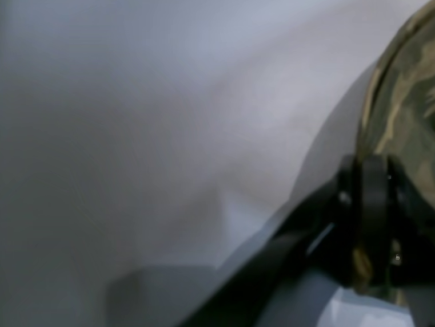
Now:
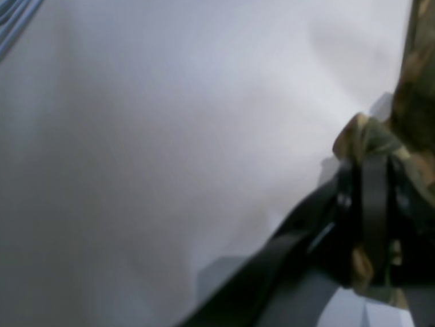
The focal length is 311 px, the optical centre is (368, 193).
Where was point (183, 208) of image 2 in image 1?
[250, 112]
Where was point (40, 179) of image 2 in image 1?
[83, 71]
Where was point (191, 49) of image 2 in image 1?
out of view
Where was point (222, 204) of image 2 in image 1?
[292, 111]
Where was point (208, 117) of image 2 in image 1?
[280, 28]
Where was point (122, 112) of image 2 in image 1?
[185, 13]
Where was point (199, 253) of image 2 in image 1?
[266, 156]
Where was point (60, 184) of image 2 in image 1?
[107, 78]
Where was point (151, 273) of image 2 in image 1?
[212, 173]
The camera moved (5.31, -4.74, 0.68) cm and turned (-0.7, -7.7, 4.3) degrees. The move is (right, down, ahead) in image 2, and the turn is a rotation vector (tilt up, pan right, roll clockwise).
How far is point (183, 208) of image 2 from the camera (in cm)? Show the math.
In image 1: (250, 112)
Lens distortion: small
With the camera's turn undone = (250, 112) rotated by (0.7, 7.7, -4.3) degrees = (290, 119)
Disparity in x = 290 − 183 = 107 px
Pixels from centre = 290 − 368 = -78 px
Depth = (focal length × move right − pixels from centre × move ahead) / disparity = (311 × 5.31 − (-78) × 0.68) / 107 = (1651.41 − (-53.04)) / 107 = 1704.45 / 107 = 15.9 cm
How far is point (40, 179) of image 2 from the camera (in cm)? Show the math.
In image 1: (83, 71)
Lens distortion: too large to triangulate
Depth ≈ 17.1 cm
